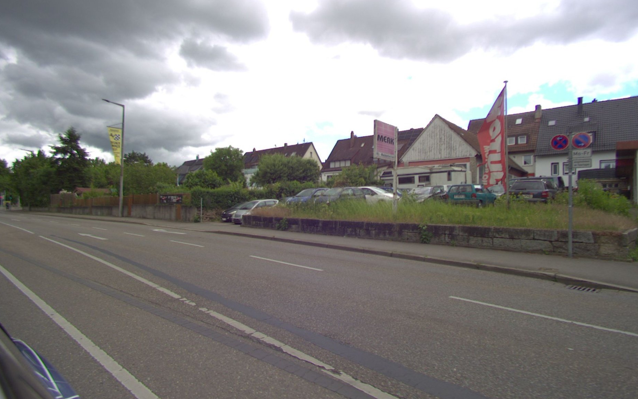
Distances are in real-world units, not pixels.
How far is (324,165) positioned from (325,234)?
45.2 m

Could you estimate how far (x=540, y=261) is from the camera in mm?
8394

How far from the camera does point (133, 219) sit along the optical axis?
3006 cm

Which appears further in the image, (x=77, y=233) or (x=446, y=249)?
(x=77, y=233)

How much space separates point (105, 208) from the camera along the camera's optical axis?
1486 inches

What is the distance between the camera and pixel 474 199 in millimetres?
16130

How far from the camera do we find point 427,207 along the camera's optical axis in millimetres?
13889

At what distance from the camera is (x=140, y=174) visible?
4193 cm

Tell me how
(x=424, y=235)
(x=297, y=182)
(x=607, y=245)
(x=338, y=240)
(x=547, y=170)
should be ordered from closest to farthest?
(x=607, y=245) < (x=424, y=235) < (x=338, y=240) < (x=297, y=182) < (x=547, y=170)

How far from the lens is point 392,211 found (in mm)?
13754

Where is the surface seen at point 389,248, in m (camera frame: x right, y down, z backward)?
(2.22, 1.49, -10.85)

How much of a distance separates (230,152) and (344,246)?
5866cm

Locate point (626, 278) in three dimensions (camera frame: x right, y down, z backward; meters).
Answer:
(5.92, 1.47, -6.67)

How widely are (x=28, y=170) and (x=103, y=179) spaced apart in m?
11.7

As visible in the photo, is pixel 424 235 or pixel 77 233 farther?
pixel 77 233

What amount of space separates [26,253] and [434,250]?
1233 cm

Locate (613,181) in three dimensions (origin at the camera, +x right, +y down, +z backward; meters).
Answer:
(28.84, -1.70, -33.81)

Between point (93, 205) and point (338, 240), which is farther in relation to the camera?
point (93, 205)

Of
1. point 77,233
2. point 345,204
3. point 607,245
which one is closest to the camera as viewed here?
point 607,245

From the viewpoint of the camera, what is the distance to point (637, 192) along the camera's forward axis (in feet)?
81.0

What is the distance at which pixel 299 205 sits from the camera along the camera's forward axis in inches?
741

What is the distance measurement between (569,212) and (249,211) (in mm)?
15392

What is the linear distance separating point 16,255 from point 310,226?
10.4 m
